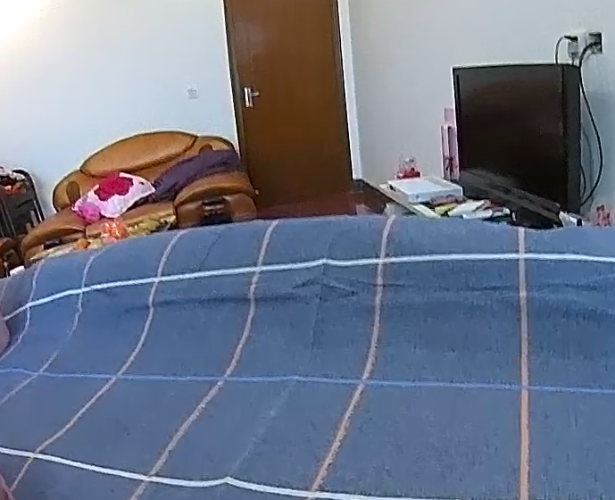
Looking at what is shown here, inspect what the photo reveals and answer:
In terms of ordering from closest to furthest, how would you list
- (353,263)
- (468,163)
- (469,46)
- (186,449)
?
1. (186,449)
2. (353,263)
3. (468,163)
4. (469,46)

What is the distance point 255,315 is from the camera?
1.198 feet

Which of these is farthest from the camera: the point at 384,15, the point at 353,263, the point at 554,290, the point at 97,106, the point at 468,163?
the point at 97,106

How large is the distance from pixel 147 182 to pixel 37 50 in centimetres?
169.7

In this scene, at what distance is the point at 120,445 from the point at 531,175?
5.242ft

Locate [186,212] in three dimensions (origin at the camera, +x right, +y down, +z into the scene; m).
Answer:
(-0.723, -0.250, 3.258)

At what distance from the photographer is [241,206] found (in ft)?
11.129

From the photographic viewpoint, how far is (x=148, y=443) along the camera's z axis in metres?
0.276

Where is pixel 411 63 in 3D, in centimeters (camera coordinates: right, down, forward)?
(53.3, -108.5, 298.5)

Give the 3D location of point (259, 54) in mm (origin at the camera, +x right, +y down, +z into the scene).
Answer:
(-432, -1557, 4165)

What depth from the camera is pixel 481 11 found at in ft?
6.775

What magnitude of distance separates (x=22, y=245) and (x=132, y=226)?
125.2 cm

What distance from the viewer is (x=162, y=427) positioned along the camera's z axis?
0.949 feet

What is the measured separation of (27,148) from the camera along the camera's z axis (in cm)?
396.1

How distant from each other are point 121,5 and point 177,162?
1504mm

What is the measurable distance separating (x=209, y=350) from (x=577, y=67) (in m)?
1.375

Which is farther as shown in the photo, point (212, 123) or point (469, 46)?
point (212, 123)

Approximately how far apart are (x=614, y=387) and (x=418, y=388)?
10.7 cm

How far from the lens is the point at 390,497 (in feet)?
0.674

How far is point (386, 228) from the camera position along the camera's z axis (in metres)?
0.368

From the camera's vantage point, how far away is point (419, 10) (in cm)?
273.0

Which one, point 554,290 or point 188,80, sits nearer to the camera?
point 554,290

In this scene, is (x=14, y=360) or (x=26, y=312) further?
(x=26, y=312)
